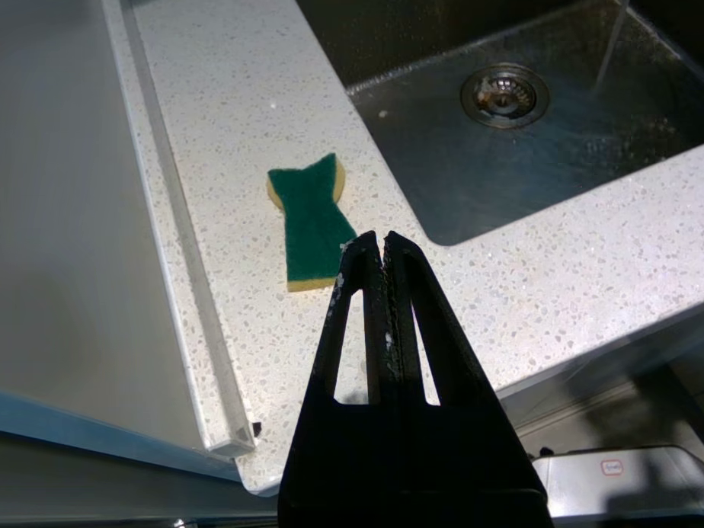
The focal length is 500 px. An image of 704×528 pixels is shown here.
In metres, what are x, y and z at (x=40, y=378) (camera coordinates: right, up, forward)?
(-0.097, -0.036, 0.150)

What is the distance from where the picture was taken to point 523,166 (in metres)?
0.636

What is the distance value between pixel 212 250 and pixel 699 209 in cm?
34.5

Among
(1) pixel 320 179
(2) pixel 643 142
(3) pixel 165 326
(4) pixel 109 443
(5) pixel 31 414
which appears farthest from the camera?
(2) pixel 643 142

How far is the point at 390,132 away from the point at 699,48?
422 mm

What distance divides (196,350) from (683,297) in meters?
0.303

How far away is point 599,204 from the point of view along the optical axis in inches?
13.88

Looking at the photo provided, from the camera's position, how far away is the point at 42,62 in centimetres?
25.6

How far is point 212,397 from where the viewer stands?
27.3cm

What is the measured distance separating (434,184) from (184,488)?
0.473 m

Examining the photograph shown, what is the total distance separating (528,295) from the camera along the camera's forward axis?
0.325 metres

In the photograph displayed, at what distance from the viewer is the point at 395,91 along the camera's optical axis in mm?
717

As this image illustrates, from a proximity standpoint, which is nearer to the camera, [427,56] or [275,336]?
[275,336]

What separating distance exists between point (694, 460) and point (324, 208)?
795 mm

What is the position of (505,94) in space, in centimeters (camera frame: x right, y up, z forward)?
(21.2, 23.5, 69.3)

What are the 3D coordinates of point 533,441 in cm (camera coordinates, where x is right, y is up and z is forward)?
(37.5, -36.7, 102.4)

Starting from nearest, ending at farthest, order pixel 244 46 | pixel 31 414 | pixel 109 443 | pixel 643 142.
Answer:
1. pixel 31 414
2. pixel 109 443
3. pixel 244 46
4. pixel 643 142

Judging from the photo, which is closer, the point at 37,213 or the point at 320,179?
the point at 37,213

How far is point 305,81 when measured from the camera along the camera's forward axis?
1.444 ft

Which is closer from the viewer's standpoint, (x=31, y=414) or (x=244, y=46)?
(x=31, y=414)

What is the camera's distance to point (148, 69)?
46.0 centimetres

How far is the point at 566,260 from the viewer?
33.6 cm

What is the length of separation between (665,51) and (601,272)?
0.548 m
